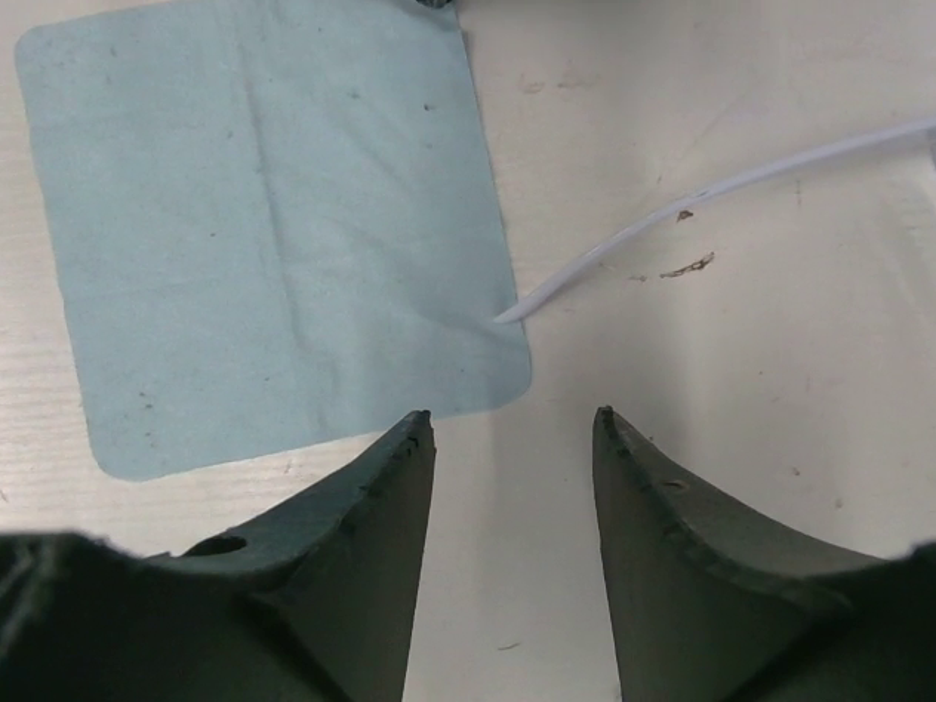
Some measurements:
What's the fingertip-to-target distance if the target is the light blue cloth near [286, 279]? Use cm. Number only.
9.0
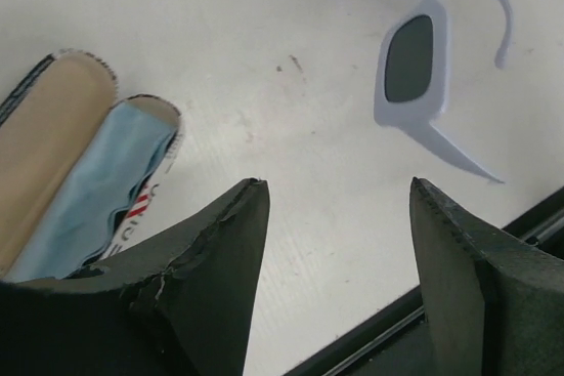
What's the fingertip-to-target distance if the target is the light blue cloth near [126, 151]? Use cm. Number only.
20.3
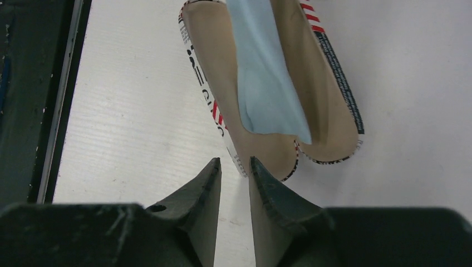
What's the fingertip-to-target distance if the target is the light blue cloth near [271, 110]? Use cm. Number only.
6.6
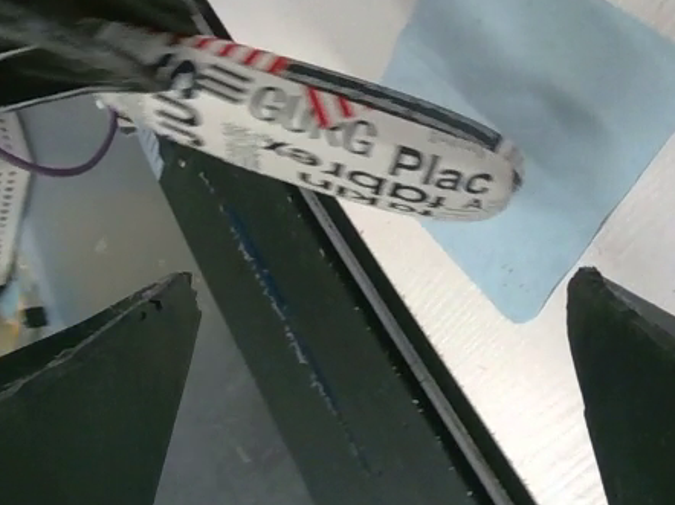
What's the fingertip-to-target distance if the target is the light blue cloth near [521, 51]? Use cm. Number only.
16.4
